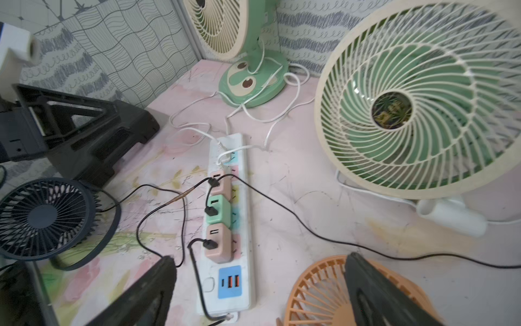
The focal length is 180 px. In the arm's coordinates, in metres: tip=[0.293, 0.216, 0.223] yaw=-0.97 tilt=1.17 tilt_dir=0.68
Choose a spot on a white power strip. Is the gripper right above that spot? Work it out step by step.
White power strip: at (225, 301)
Where the gripper would land: (285, 303)
Error right in the picture ≈ -0.079 m
Error up in the picture ≈ 0.000 m
Picture right, in the arm's axes = (cos(yaw), sin(yaw)) = (cos(-0.97), sin(-0.97)) = (0.565, -0.825)
Picture up, in the arm's axes = (-sin(yaw), cos(yaw)) = (0.825, 0.565)
Move = error right × picture right + error up × picture up = -0.079 × (0.565, -0.825) + 0.000 × (0.825, 0.565) = (-0.045, 0.065) m
Target = tip + move = (0.293, 0.216) + (-0.045, 0.065) = (0.248, 0.281) m
Distance to move = √((-0.045)² + 0.065²) = 0.079 m
Lined up (within 0.02 m)? 0.079 ≥ 0.02, so no
